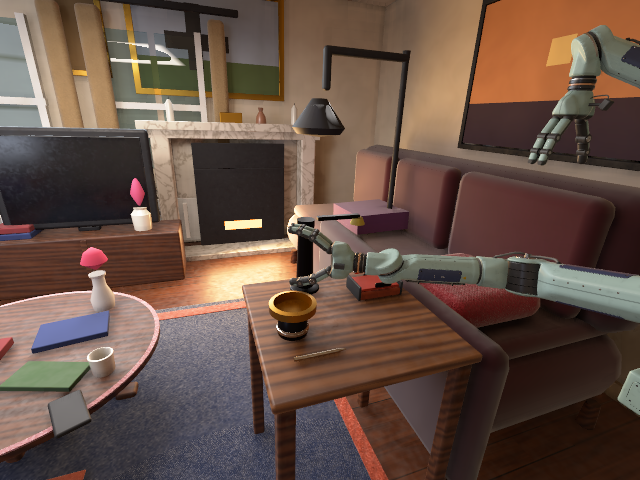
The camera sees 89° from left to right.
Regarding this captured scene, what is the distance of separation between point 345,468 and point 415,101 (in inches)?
127.39

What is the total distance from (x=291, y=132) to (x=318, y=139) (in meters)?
0.323

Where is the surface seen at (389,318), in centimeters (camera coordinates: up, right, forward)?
(-27.4, 24.3, 113.3)

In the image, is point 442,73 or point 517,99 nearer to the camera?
point 517,99

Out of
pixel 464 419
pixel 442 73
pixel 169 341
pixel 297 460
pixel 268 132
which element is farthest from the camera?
pixel 268 132

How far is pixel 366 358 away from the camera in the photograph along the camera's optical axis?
0.939 m

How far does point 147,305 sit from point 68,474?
761mm

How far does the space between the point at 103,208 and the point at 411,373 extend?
2830 millimetres

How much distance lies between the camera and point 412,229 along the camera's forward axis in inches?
97.77

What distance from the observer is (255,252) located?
3607 mm

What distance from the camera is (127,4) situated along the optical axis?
2.964 meters

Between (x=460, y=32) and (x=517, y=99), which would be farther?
(x=460, y=32)

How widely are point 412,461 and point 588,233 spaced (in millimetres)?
1249

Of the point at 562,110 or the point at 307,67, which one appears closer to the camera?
the point at 562,110

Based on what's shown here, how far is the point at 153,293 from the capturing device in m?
2.779

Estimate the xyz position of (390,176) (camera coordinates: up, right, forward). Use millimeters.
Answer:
(490, 544, 2508)

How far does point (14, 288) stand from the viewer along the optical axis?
2.589 meters

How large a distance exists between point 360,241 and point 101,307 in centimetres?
143.2

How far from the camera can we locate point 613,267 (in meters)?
1.339

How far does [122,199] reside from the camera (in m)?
2.745

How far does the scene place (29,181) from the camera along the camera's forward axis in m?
2.495

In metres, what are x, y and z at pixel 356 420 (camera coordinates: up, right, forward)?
(-0.908, 0.184, 1.633)

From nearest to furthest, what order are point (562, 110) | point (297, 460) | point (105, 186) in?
1. point (562, 110)
2. point (297, 460)
3. point (105, 186)
